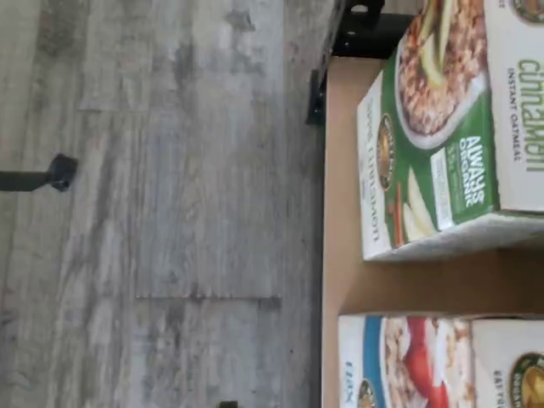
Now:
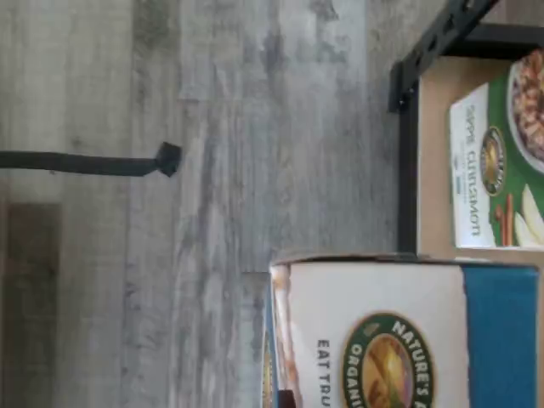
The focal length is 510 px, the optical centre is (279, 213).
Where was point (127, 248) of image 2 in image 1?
[7, 270]
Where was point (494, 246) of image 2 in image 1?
[389, 249]
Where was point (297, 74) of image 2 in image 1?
[210, 85]
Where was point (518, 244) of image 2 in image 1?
[407, 239]
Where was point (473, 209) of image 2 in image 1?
[373, 211]
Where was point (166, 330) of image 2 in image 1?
[44, 365]
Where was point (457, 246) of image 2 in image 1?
[364, 258]
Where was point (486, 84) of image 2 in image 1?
[381, 72]
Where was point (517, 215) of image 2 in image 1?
[405, 205]
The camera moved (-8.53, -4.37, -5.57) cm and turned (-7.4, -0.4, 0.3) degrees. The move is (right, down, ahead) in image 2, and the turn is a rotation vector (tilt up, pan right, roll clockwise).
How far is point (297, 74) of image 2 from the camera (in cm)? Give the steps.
Match in image 1: (210, 85)
Lens distortion: small
Corrected for the turn = (210, 85) rotated by (7.4, 0.4, -0.3) degrees = (210, 13)
Shift in x = 210 - 297 = -87 px
Pixels from centre = 210 - 279 = -69 px
Depth = (focal length · move right - pixels from centre · move ahead) / shift = (510 · (-8.53) - (-69) · (-5.57)) / (-87) = (-4350.3 - 384.33) / (-87) = -4734.63 / (-87) = 54.4 cm
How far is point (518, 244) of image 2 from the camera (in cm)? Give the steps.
Match in image 1: (407, 239)
Lens distortion: small
Corrected for the turn = (407, 239) rotated by (7.4, 0.4, -0.3) degrees = (411, 172)
Shift in x = 411 - 518 = -107 px
Pixels from centre = 411 - 279 = 132 px
Depth = (focal length · move right - pixels from centre · move ahead) / shift = (510 · (-8.53) - 132 · (-5.57)) / (-107) = (-4350.3 - (-735.24)) / (-107) = -3615.06 / (-107) = 33.8 cm
